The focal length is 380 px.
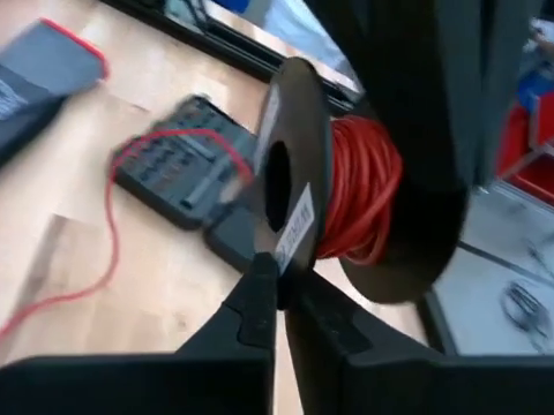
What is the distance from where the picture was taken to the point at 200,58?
1.594 ft

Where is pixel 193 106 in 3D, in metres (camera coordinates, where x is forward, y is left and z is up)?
(0.383, 0.087, 0.105)

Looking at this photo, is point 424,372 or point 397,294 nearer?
point 424,372

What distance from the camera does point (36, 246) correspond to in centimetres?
22.9

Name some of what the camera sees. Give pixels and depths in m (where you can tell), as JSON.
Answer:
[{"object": "small black spool", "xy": [279, 173], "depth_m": 0.118}, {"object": "red cord", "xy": [358, 183]}]

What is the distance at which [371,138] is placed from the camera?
0.10m

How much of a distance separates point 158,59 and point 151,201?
0.733 feet

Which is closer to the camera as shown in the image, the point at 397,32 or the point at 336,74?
the point at 397,32

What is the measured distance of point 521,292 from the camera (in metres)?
2.45

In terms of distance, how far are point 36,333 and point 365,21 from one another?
0.737ft

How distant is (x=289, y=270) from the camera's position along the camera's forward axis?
9.4 centimetres

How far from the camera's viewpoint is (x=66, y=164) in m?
0.28

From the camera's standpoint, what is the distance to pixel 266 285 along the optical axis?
8.5cm

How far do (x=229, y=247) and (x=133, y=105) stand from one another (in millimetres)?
178

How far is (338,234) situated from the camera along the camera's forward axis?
9.4cm

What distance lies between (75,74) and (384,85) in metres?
0.32

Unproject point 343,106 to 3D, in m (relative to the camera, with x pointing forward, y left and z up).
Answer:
(0.606, -0.104, 0.160)

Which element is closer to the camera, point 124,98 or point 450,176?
point 450,176
